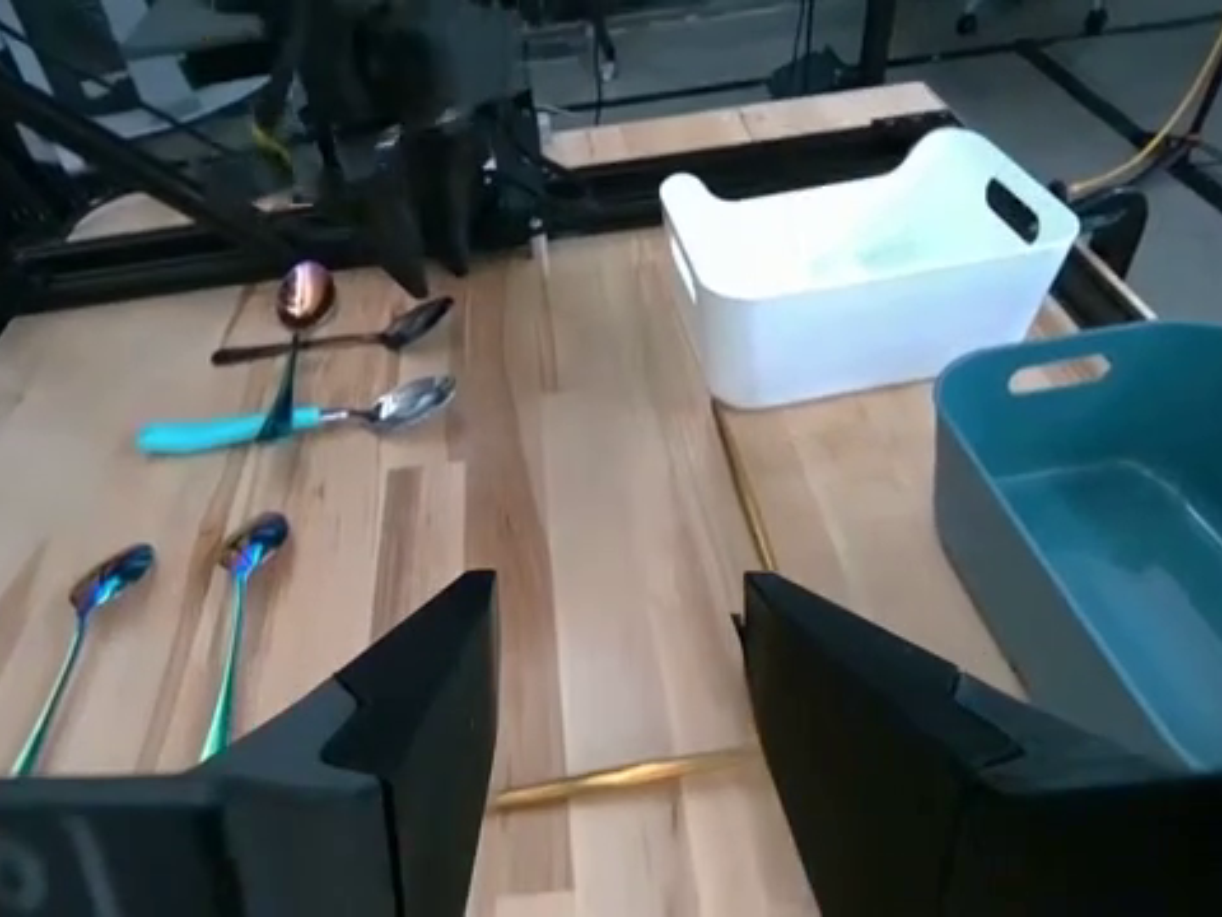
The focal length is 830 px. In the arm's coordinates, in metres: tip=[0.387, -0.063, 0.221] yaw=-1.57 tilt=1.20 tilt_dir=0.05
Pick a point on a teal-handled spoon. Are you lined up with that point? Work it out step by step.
Teal-handled spoon: pixel (115, 574)
Going straight down, the gripper lands: below the image
Offset right in the image ≈ -0.259 m
Offset up in the image ≈ 0.199 m
Image right, in the arm's axes = (cos(yaw), sin(yaw)) = (cos(-1.57), sin(-1.57)) = (0.001, -1.000)
Image up, in the arm's axes = (-sin(yaw), cos(yaw)) = (1.000, 0.001)
Move = offset right × image right + offset up × image up = -0.259 × (0.001, -1.000) + 0.199 × (1.000, 0.001) = (0.199, 0.259) m
Target = tip + move = (0.387, -0.063) + (0.199, 0.259) = (0.586, 0.196) m
Distance to move = √(0.199² + 0.259²) = 0.327 m
Lined up (within 0.02 m)? 0.327 ≥ 0.02, so no
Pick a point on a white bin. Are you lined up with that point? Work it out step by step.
White bin: pixel (861, 278)
Going straight down, the gripper lands: below the image
Offset right in the image ≈ 0.125 m
Offset up in the image ≈ 0.293 m
Image right, in the arm's axes = (cos(yaw), sin(yaw)) = (cos(-1.57), sin(-1.57)) = (0.001, -1.000)
Image up, in the arm's axes = (-sin(yaw), cos(yaw)) = (1.000, 0.001)
Move = offset right × image right + offset up × image up = 0.125 × (0.001, -1.000) + 0.293 × (1.000, 0.001) = (0.293, -0.125) m
Target = tip + move = (0.387, -0.063) + (0.293, -0.125) = (0.680, -0.188) m
Distance to move = √(0.293² + (-0.125)²) = 0.319 m
Lined up (within 0.02 m)? 0.319 ≥ 0.02, so no
